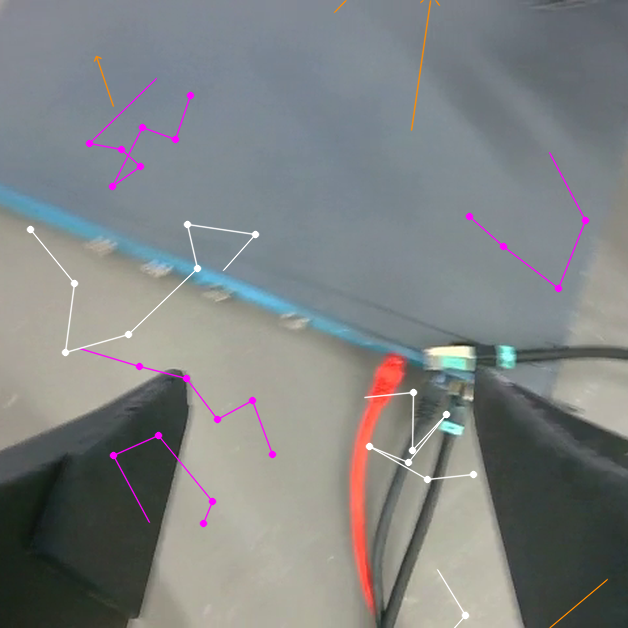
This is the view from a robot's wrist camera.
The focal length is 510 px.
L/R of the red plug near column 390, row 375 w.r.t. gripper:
right
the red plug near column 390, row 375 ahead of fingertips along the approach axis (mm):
82
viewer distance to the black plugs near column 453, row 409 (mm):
283
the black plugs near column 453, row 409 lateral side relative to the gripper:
right
